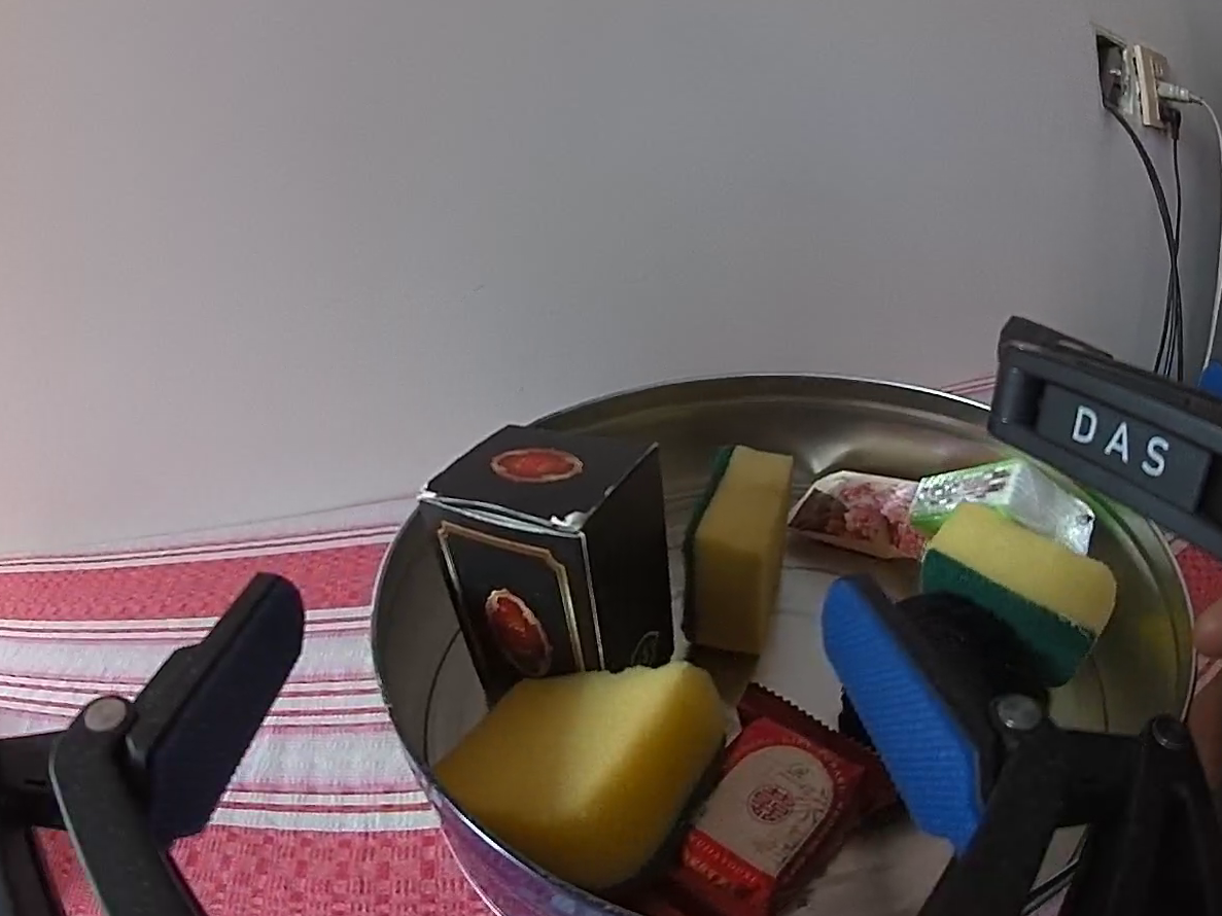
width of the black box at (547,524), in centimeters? About 6 centimeters
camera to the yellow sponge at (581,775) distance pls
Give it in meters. About 0.12 meters
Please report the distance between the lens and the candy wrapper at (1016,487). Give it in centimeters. About 16 centimeters
